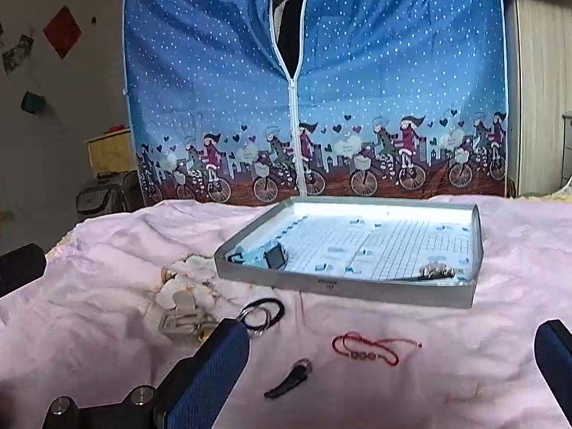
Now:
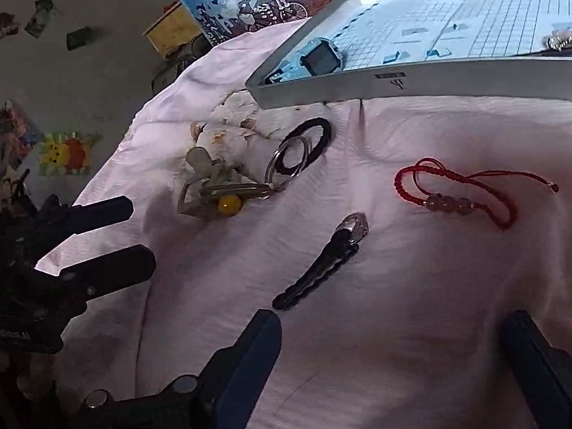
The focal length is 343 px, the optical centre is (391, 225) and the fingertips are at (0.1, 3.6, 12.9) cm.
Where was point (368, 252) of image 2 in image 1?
[314, 377]
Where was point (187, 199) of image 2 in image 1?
[166, 325]
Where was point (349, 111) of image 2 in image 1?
[292, 297]
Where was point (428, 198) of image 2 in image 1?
[350, 352]
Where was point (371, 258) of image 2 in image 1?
[316, 380]
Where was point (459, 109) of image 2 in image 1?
[366, 308]
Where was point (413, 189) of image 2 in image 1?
[342, 348]
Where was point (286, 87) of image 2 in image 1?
[245, 269]
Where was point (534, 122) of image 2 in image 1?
[409, 317]
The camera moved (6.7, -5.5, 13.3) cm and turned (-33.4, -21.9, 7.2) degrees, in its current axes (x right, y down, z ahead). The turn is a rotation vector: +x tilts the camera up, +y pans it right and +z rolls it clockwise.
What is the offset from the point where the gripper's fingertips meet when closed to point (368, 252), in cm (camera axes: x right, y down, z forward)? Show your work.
Same point in image 1: (314, 377)
Lens distortion: too large to triangulate
Estimated depth ≈ 16.8 cm
Right of the camera = (x − centre x) × depth / focal length = (368 − 391) × 16.8 / 343 = -1.1 cm
Down from the camera = (y − centre y) × depth / focal length = (252 − 225) × 16.8 / 343 = 1.3 cm
From the fingertips = (right, down, depth) − fingertips = (-1.1, 1.3, 16.8) − (0.1, 3.6, 12.9) = (-1.2, -2.3, 3.9) cm
Would closing now pinch that exact spot? no
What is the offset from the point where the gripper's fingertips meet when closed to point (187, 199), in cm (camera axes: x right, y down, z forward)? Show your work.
Same point in image 1: (166, 325)
Lens distortion: too large to triangulate
Estimated depth ≈ 25.8 cm
Right of the camera ≈ -17.7 cm
Down from the camera ≈ -2.3 cm
From the fingertips = (right, down, depth) − fingertips = (-17.7, -2.3, 25.8) − (0.1, 3.6, 12.9) = (-17.8, -5.9, 12.9) cm
Would closing now pinch that exact spot? no
